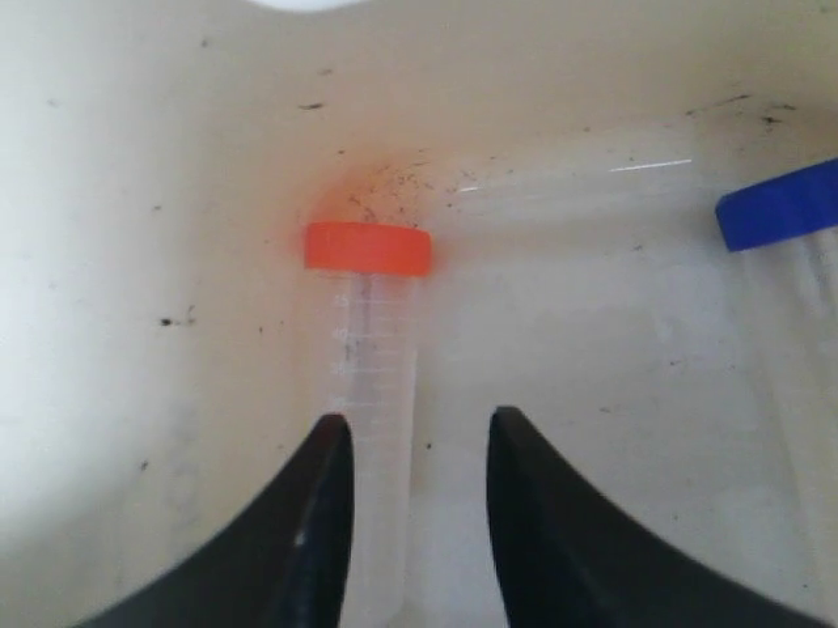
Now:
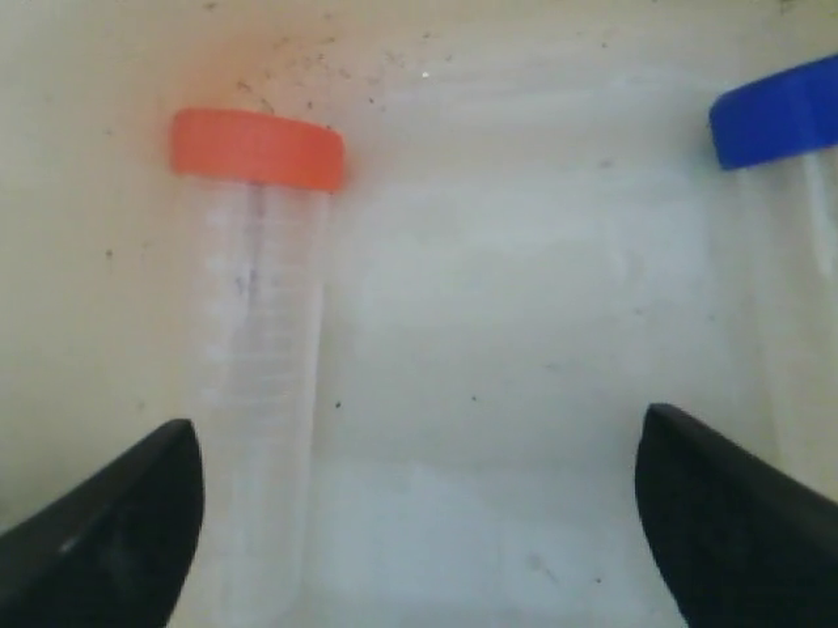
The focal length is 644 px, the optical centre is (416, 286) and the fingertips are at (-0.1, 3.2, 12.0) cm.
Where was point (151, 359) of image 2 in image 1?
[290, 408]
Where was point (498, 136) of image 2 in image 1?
[551, 229]
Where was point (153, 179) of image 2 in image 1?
[292, 273]
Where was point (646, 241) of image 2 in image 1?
[673, 307]
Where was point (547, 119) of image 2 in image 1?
[589, 215]
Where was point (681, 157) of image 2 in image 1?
[696, 241]
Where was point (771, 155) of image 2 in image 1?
[768, 239]
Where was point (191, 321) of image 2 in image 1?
[319, 378]
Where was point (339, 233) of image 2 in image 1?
[429, 308]
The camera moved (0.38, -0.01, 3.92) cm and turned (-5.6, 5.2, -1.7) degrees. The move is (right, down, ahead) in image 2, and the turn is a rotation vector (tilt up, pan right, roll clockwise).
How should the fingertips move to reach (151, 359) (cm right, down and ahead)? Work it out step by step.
In image 1: (290, 408)
Lens distortion: small
Without the rotation = (290, 408) rotated by (5.6, -5.2, 1.7) degrees = (227, 341)
Shift in x = 227 - 151 = 76 px
Pixels from centre = 227 - 416 = -189 px
Depth = (focal length * move right - pixels from centre * move ahead) / shift = (644 * 0.38 - (-189) * 3.92) / 76 = (244.72 - (-740.88)) / 76 = 985.6 / 76 = 13.0 cm
Right of the camera = (x - centre x) * depth / focal length = (151 - 416) * 13.0 / 644 = -5.3 cm
Down from the camera = (y - centre y) * depth / focal length = (359 - 286) * 13.0 / 644 = 1.5 cm
From the fingertips = (right, down, depth) - fingertips = (-5.3, 1.5, 13.0) - (-0.1, 3.2, 12.0) = (-5.2, -1.7, 1.0) cm
If I closed now, would that point be between the fingertips? no
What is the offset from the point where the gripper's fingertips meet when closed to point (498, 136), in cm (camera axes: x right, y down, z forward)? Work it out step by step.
In image 1: (551, 229)
Lens distortion: small
Without the rotation = (551, 229) rotated by (5.6, -5.2, 1.7) degrees = (495, 169)
Shift in y = 169 - 136 = 33 px
Pixels from centre = 169 - 286 = -117 px
Depth = (focal length * move down - pixels from centre * move ahead) / shift = (644 * (-0.01) - (-117) * 3.92) / 33 = (-6.44 - (-458.64)) / 33 = 452.2 / 33 = 13.7 cm
Right of the camera = (x - centre x) * depth / focal length = (498 - 416) * 13.7 / 644 = 1.7 cm
Down from the camera = (y - centre y) * depth / focal length = (136 - 286) * 13.7 / 644 = -3.2 cm
From the fingertips = (right, down, depth) - fingertips = (1.7, -3.2, 13.7) - (-0.1, 3.2, 12.0) = (1.8, -6.4, 1.7) cm
If I closed now, would that point be between the fingertips? no
